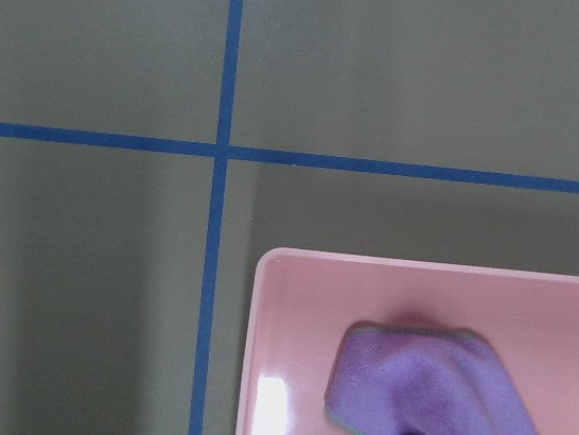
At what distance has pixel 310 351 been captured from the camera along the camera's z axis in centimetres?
38.5

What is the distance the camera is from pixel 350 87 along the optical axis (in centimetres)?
39.0

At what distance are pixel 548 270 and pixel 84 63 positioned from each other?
40.5 cm

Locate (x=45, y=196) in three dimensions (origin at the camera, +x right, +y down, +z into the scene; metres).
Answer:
(-0.182, -0.015, 0.364)

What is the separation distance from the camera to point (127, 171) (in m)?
0.370

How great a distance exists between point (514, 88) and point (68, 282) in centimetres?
38.7

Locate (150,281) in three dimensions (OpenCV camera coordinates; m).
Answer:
(-0.106, 0.049, 0.373)

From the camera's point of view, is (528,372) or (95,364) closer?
(95,364)

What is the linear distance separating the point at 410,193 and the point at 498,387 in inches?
6.45

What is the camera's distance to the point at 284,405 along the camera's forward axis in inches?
15.05

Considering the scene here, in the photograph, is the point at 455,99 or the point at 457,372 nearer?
the point at 457,372

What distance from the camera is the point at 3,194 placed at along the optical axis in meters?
0.361

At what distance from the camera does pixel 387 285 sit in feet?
1.284

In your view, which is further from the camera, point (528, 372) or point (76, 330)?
point (528, 372)

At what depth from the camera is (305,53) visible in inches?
15.17

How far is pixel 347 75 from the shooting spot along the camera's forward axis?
389mm

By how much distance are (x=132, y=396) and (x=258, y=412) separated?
0.096 meters

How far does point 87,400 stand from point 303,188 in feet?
0.750

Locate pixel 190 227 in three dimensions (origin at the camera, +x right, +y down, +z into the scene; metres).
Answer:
(-0.076, 0.008, 0.376)

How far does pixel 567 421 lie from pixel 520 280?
4.88 inches

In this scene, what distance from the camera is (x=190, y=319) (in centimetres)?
37.6
